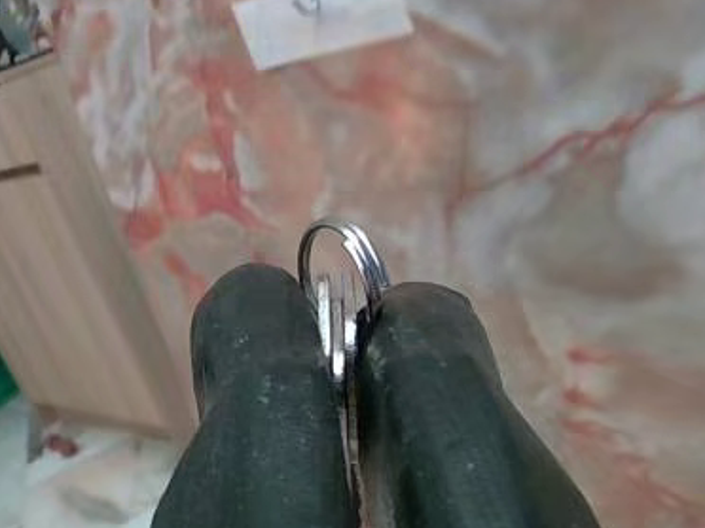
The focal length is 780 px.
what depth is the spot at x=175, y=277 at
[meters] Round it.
Roughly 0.49 meters
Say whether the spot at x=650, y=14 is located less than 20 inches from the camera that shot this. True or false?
True
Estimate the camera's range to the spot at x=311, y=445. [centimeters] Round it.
Roughly 7 centimeters
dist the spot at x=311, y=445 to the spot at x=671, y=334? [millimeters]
Roughly 306 millimeters
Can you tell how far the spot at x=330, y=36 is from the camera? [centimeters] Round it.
Roughly 36 centimeters
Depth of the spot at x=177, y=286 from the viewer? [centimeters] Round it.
Roughly 50 centimeters
